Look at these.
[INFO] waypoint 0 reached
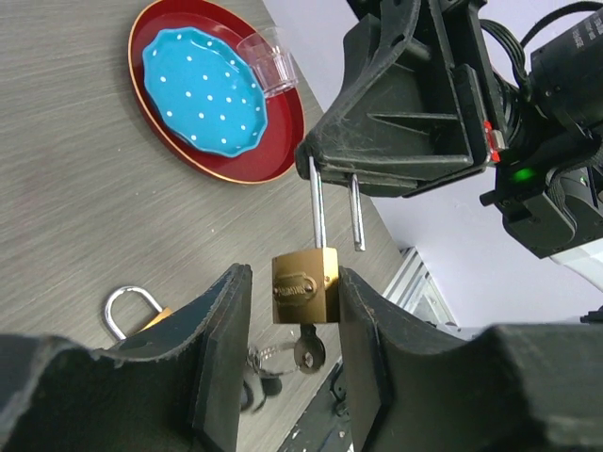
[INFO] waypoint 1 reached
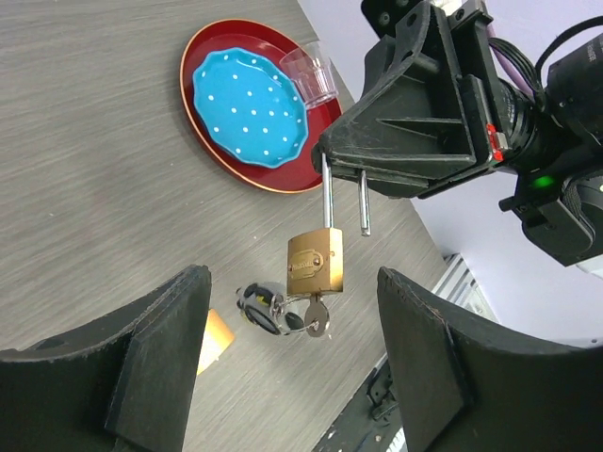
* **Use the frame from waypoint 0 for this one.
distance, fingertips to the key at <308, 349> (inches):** 1.2
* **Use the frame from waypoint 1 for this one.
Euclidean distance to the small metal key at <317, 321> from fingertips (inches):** 0.9
